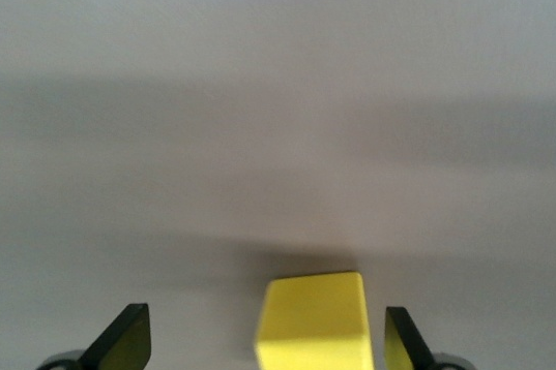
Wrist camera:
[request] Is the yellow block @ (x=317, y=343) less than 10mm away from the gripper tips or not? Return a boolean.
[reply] false
